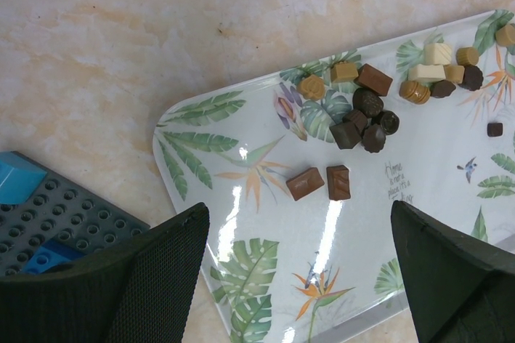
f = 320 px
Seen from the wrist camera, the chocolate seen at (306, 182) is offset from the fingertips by 7 mm to the right.
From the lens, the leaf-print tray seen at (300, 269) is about 347 mm away.
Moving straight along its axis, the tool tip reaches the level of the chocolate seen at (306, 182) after 113 mm.
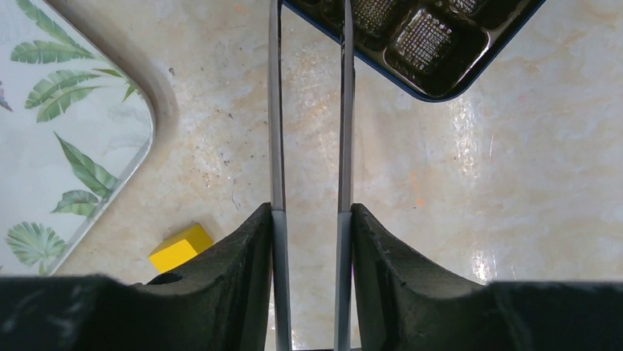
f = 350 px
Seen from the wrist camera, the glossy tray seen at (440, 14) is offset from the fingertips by 78 mm to the right.
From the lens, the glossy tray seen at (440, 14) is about 220 mm away.
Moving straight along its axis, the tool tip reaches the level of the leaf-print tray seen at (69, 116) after 137 mm.
